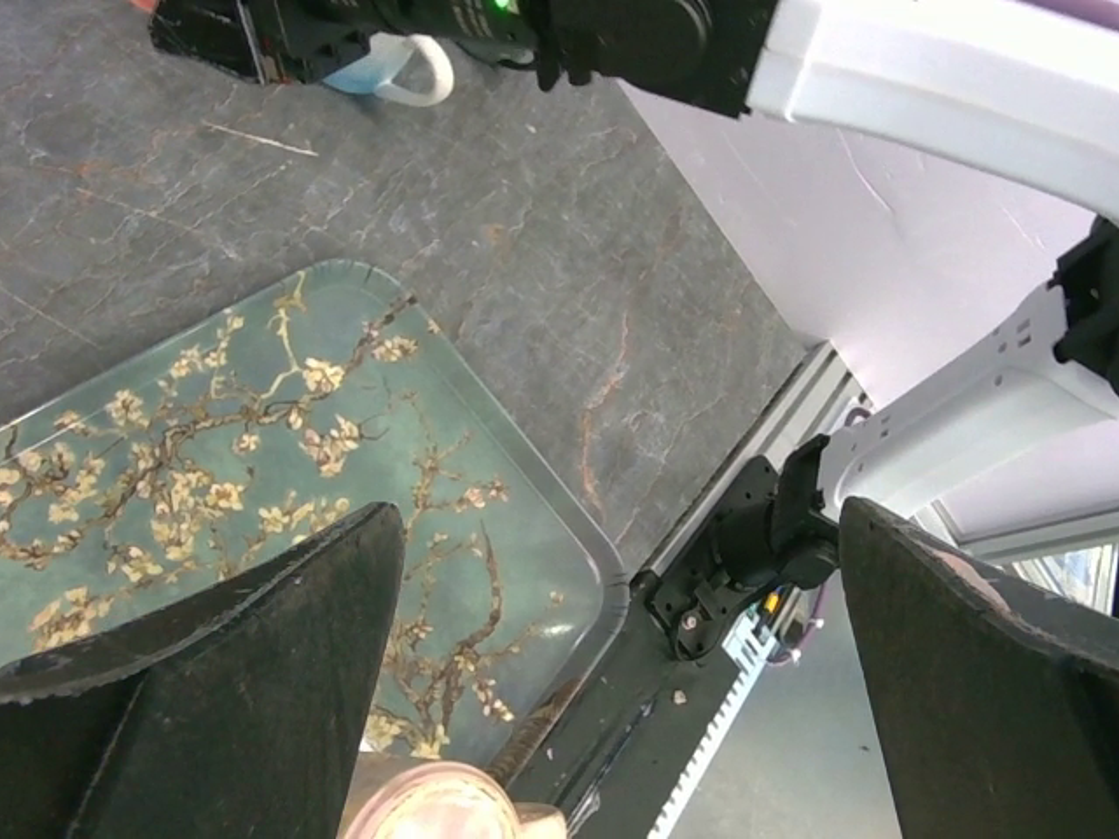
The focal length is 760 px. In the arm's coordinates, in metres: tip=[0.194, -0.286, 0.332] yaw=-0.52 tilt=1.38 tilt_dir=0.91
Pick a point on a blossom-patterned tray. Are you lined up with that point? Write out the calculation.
Blossom-patterned tray: pixel (308, 409)
Where the gripper would land if it went straight down: (245, 680)
Offset right in the picture ≈ 0.004 m
Offset up in the picture ≈ 0.151 m
Picture right, in the arm's axes = (cos(yaw), sin(yaw)) = (cos(-0.52), sin(-0.52)) = (0.868, -0.497)
Picture up, in the arm's axes = (-sin(yaw), cos(yaw)) = (0.497, 0.868)
Move = offset right × picture right + offset up × picture up = 0.004 × (0.868, -0.497) + 0.151 × (0.497, 0.868) = (0.079, 0.129) m
Goal = tip + move = (0.194, -0.286) + (0.079, 0.129) = (0.273, -0.157) m
Distance to move = √(0.079² + 0.129²) = 0.151 m
Lined up (within 0.02 m)? 0.151 ≥ 0.02, so no
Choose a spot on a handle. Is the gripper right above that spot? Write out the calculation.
Handle: pixel (448, 74)
Where the gripper would land if it went straight down: (245, 680)
Offset right in the picture ≈ 0.031 m
Offset up in the picture ≈ 0.380 m
Picture right, in the arm's axes = (cos(yaw), sin(yaw)) = (cos(-0.52), sin(-0.52)) = (0.868, -0.497)
Picture up, in the arm's axes = (-sin(yaw), cos(yaw)) = (0.497, 0.868)
Move = offset right × picture right + offset up × picture up = 0.031 × (0.868, -0.497) + 0.380 × (0.497, 0.868) = (0.216, 0.314) m
Goal = tip + move = (0.194, -0.286) + (0.216, 0.314) = (0.410, 0.028) m
Distance to move = √(0.216² + 0.314²) = 0.381 m
Lined up (within 0.02 m)? 0.381 ≥ 0.02, so no
